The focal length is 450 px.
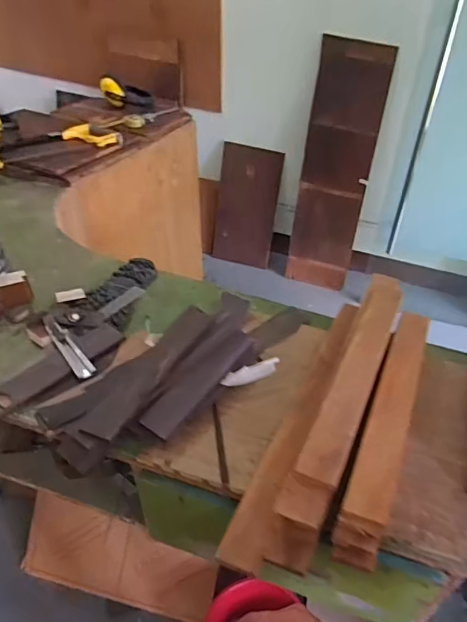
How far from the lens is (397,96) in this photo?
225.4 cm

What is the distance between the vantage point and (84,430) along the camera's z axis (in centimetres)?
61.3

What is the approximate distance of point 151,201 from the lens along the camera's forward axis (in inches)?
72.32

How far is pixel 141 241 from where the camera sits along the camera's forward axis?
5.986 ft

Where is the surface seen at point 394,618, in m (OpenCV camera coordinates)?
(0.249, 0.479, 0.606)

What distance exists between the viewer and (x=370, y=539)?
0.48m

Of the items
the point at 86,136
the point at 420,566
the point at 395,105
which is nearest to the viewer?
the point at 420,566

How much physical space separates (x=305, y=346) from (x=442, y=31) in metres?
1.78

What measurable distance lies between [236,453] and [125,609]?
3.460 ft

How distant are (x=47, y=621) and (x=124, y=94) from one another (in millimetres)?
1832

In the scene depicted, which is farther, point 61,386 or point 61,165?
point 61,165

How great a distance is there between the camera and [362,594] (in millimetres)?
598

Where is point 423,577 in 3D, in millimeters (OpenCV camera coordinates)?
(251, 354, 518)

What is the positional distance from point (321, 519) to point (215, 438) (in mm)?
216

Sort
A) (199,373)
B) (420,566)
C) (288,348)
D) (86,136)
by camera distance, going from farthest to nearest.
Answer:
(86,136)
(288,348)
(199,373)
(420,566)

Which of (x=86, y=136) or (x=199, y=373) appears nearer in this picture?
(x=199, y=373)

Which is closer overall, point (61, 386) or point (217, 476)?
point (217, 476)

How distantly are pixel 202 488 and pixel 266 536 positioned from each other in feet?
0.42

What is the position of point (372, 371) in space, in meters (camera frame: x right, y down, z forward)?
(0.220, 0.097, 0.672)

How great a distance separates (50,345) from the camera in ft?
2.68

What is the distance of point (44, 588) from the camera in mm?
1398

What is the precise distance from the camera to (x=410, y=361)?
27.45 inches

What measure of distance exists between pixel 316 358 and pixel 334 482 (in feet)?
0.98
